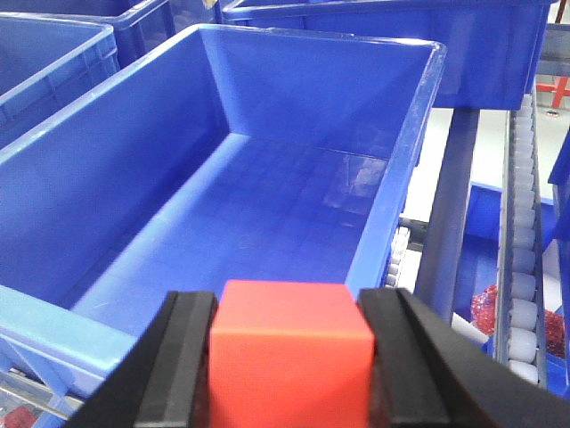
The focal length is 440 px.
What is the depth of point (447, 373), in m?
0.076
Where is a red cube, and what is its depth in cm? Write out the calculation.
Pixel: (290, 352)
Endpoints: (209, 353), (373, 353)
Size in pixels = 373 - 209 = 164 px
Actual size: about 3.4 cm
Distance from the camera = focal length * actual size / size in pixels = 440 * 3.4 / 164 = 9.1 cm
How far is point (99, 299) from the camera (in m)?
0.473
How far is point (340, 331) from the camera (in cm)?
9.2
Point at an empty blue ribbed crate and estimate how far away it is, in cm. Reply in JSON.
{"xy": [266, 205], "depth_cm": 57.6}
